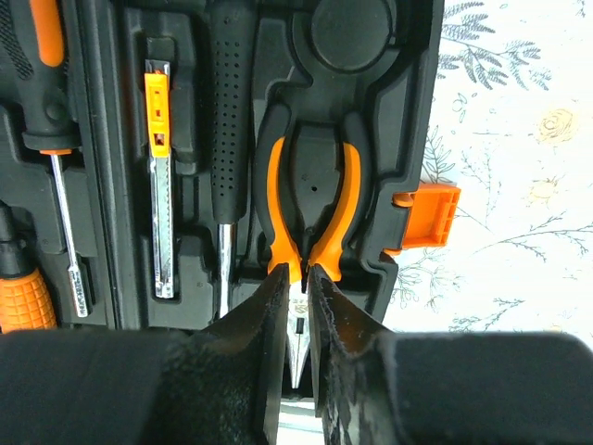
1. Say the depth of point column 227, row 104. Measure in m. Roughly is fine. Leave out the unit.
0.17
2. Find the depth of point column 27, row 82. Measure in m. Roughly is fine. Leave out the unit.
0.16
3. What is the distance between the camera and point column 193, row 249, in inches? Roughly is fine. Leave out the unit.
8
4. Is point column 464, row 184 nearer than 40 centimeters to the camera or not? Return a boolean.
True
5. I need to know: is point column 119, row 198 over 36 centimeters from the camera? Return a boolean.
False
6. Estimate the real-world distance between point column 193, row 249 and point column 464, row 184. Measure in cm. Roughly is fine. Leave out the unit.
16
